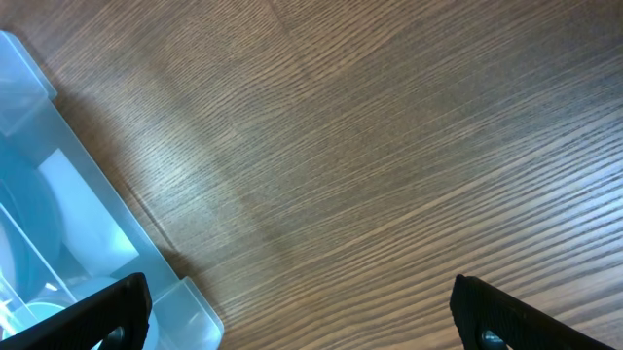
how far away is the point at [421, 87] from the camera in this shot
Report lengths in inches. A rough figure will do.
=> 9 in
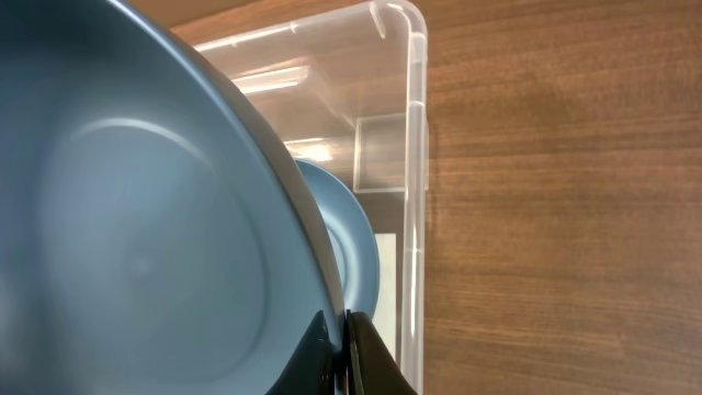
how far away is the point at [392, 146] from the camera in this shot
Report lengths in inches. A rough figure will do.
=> 13 in
